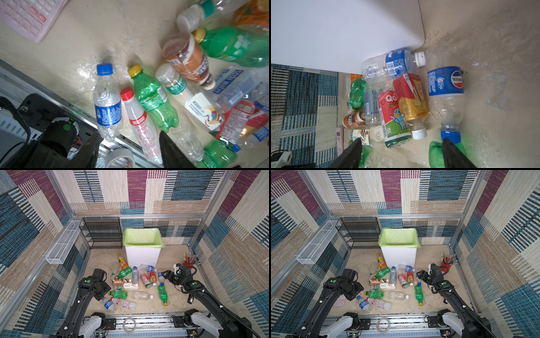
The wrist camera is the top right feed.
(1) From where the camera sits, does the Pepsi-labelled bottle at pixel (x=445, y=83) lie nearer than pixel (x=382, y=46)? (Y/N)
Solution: Y
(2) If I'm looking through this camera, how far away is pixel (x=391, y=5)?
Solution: Pixel (x=391, y=5) lies at roughly 6.9 inches from the camera.
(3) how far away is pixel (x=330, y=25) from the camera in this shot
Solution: The camera's distance to pixel (x=330, y=25) comes out to 6.3 inches.
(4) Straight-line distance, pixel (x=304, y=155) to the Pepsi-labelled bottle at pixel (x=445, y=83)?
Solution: A straight line from pixel (x=304, y=155) to the Pepsi-labelled bottle at pixel (x=445, y=83) would be 33.0 inches long.
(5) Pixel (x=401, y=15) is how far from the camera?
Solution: In camera coordinates, pixel (x=401, y=15) has a depth of 7.5 inches.
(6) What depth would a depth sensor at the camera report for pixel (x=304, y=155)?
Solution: In this image, the depth of pixel (x=304, y=155) is roughly 21.9 inches.
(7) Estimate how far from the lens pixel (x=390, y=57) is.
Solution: In this image, the depth of pixel (x=390, y=57) is roughly 9.4 inches.
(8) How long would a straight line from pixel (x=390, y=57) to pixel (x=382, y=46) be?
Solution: The estimated distance from pixel (x=382, y=46) to pixel (x=390, y=57) is 1.3 inches.
